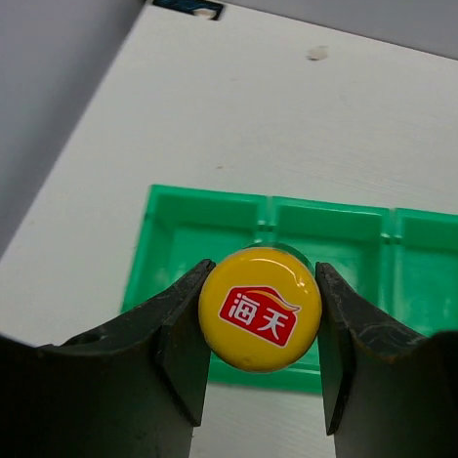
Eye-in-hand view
Input: How much jaw opening does the yellow cap at 261,297 require? A rough figure will do.
Output: 0.03m.
Input: Estimate the real-world distance between the green tray at 440,271 and the yellow cap at 261,297. A rough figure will do.
Output: 0.38m.
Input: Say which is nearer to the lens: the yellow cap at 261,297 or the green tray at 440,271.
Output: The yellow cap.
